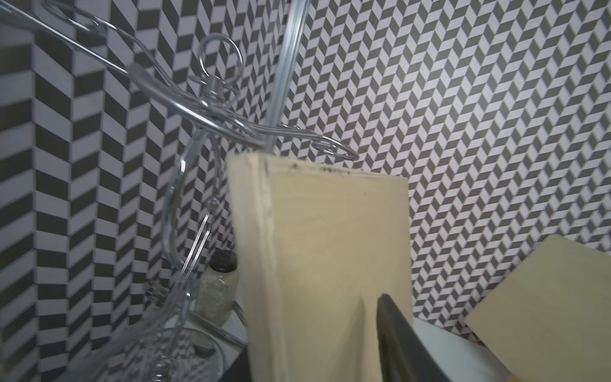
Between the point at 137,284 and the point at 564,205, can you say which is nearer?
the point at 137,284

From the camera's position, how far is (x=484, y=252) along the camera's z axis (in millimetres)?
558

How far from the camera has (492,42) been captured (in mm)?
477

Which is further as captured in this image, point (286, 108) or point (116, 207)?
point (286, 108)

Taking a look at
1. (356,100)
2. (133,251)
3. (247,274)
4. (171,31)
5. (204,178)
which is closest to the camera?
(247,274)

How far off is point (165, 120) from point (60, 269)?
0.708 feet

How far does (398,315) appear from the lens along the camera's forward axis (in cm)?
8.0

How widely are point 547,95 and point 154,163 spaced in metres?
0.805

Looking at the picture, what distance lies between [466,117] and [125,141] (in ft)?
2.210

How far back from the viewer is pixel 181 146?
366 millimetres

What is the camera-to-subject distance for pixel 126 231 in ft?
1.052

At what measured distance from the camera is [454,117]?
525 millimetres

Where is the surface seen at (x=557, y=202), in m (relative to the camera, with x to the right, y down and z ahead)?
(0.592, 0.018, 0.515)

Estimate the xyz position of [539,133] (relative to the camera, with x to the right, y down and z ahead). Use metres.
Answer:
(0.530, -0.134, 0.498)

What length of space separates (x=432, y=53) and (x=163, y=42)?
1.801 ft

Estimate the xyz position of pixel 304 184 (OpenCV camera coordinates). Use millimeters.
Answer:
(-3, -3, 69)

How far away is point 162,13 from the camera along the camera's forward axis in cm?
26.3

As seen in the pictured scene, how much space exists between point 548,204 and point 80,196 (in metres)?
0.892

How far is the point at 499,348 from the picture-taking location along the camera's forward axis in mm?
473

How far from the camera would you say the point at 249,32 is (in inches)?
16.78

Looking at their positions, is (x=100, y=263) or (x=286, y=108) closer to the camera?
(x=100, y=263)

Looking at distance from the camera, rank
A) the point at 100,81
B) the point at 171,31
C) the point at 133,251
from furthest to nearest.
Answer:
the point at 133,251 → the point at 171,31 → the point at 100,81

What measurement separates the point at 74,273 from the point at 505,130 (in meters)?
0.835
